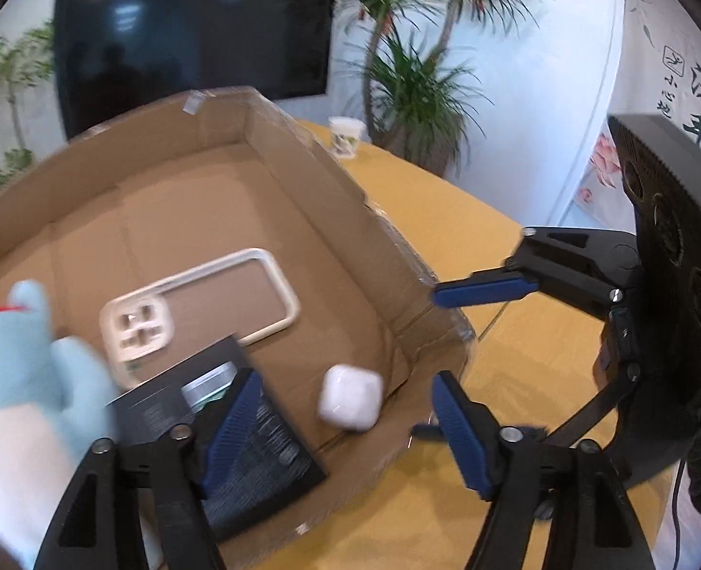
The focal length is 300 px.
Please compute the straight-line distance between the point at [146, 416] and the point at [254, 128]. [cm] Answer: 31.2
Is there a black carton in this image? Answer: Yes.
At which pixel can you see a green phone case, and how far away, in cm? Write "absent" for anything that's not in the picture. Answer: absent
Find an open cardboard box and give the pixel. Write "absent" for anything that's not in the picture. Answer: [322, 163]
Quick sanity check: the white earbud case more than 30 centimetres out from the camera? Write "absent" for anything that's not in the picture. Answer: No.
